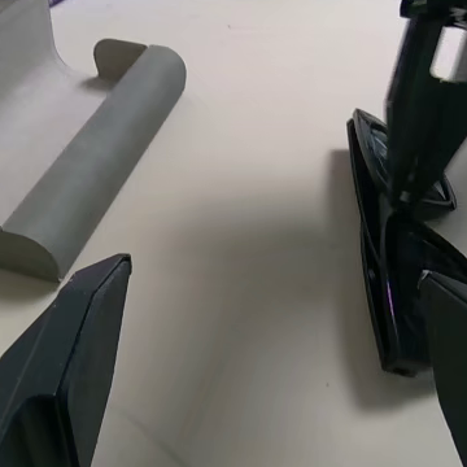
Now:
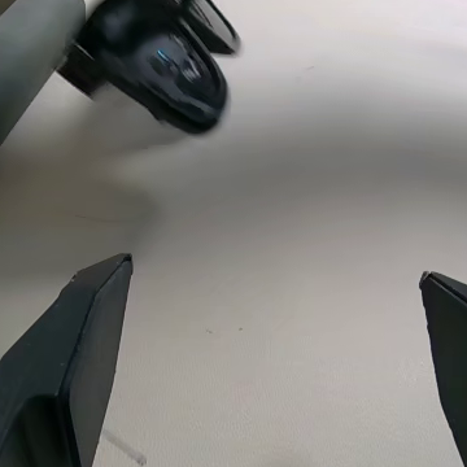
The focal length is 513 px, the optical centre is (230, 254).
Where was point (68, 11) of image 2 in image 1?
[171, 78]
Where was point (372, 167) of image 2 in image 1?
[463, 221]
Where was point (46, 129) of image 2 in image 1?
[150, 187]
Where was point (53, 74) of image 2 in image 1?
[157, 135]
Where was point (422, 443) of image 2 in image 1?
out of view
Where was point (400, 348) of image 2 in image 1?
out of view
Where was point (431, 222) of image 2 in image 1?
out of view
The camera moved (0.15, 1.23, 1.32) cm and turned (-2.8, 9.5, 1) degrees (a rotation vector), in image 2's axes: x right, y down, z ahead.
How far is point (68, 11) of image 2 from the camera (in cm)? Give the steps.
Same point in image 1: (171, 78)
Lens distortion: small
Without the rotation = (171, 78) rotated by (2.8, -9.5, -1) degrees = (77, 45)
Disparity in y = 45 - 11 = 34 px
Pixels from centre = 45 - 254 = -209 px
Depth = (focal length * move down - pixels from centre * move ahead) / disparity = (513 * 1.23 - (-209) * 1.32) / 34 = (630.99 - (-275.88)) / 34 = 906.87 / 34 = 26.7 cm
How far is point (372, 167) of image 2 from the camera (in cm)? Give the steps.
Same point in image 1: (463, 221)
Lens distortion: small
Without the rotation = (463, 221) rotated by (2.8, -9.5, -1) degrees = (367, 195)
Disparity in y = 195 - 167 = 28 px
Pixels from centre = 195 - 254 = -59 px
Depth = (focal length * move down - pixels from centre * move ahead) / disparity = (513 * 1.23 - (-59) * 1.32) / 28 = (630.99 - (-77.88)) / 28 = 708.87 / 28 = 25.3 cm
